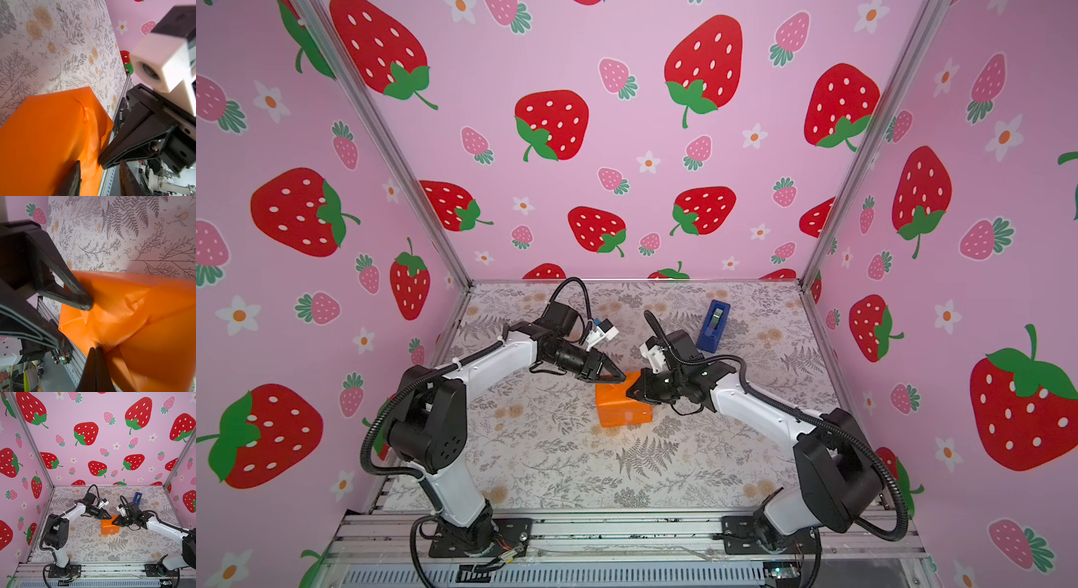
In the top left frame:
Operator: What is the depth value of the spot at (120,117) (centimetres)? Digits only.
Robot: 50.4
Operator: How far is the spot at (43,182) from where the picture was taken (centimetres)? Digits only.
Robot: 7.6
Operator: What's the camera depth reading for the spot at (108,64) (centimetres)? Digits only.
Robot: 47.3
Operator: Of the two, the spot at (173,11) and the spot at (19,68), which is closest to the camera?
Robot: spot at (173,11)
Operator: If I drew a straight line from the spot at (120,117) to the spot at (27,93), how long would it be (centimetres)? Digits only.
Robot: 39.5
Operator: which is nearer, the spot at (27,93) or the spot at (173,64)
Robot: spot at (173,64)
